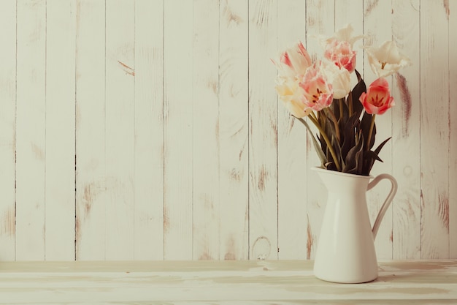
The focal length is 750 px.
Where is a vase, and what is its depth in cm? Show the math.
Position in the image: (349, 227)
Edge pixels: (343, 281), (353, 175)
Span in pixels = √((353 − 343)² + (281 − 175)²) = 106 px
True span ≈ 25.9 cm
Depth = focal length × true span / span in pixels = 750 × 25.9 / 106 = 183.3 cm
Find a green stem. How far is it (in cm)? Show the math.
Position in the image: (326, 141)
Edge pixels: (312, 115), (340, 170)
Span in pixels = √((340 − 312)² + (170 − 115)²) = 62 px
True span ≈ 15.0 cm
Depth = focal length × true span / span in pixels = 750 × 15.0 / 62 = 181.5 cm
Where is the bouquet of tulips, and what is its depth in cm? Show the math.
Position in the image: (338, 98)
Edge pixels: (323, 38), (358, 174)
Span in pixels = √((358 − 323)² + (174 − 38)²) = 140 px
True span ≈ 33.9 cm
Depth = focal length × true span / span in pixels = 750 × 33.9 / 140 = 181.6 cm
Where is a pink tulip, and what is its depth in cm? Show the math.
Position in the image: (316, 88)
Edge pixels: (312, 65), (320, 110)
Span in pixels = √((320 − 312)² + (110 − 65)²) = 46 px
True span ≈ 10.5 cm
Depth = focal length × true span / span in pixels = 750 × 10.5 / 46 = 171.2 cm
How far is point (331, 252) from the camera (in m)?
1.81
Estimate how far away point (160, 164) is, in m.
2.05
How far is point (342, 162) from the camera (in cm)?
181.9
